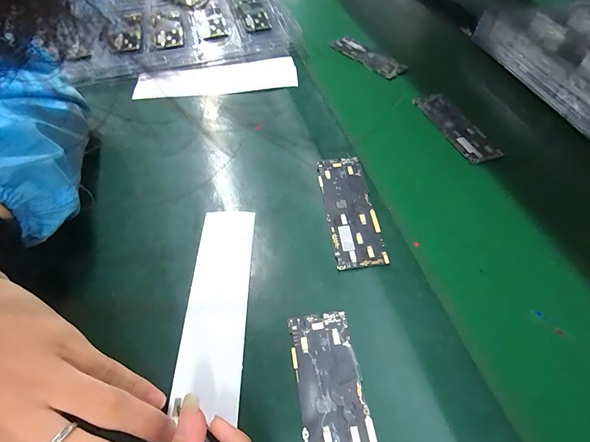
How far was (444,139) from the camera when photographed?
36.1 centimetres

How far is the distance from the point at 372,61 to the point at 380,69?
0.085 feet

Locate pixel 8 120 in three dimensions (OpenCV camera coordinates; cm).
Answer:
(-20.8, -7.3, 22.1)

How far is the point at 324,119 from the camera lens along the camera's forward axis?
1.196 feet

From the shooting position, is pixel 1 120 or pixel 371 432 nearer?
pixel 371 432

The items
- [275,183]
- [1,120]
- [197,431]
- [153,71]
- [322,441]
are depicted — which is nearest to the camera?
[197,431]

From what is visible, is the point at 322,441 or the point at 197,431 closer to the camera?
the point at 197,431

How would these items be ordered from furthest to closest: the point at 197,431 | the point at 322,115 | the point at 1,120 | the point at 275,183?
the point at 322,115
the point at 275,183
the point at 1,120
the point at 197,431

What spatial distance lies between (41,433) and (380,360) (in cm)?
19.5

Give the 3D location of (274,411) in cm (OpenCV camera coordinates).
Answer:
(-1.3, 12.5, 20.0)

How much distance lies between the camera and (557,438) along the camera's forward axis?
19.0 centimetres

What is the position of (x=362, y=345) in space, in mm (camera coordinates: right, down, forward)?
(49, 90, 222)

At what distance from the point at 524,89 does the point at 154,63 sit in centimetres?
51.6

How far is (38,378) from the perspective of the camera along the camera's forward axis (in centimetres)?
15.7

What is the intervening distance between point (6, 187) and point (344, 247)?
0.248m

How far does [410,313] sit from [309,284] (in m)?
0.080

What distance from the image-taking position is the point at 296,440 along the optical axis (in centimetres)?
19.1

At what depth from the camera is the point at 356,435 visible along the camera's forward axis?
19.2 centimetres

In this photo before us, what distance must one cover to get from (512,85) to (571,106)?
0.091m

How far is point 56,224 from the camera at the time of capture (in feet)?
0.773

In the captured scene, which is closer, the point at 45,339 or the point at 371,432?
the point at 45,339

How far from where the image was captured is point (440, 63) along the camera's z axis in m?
0.548

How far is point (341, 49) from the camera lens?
1.606 feet
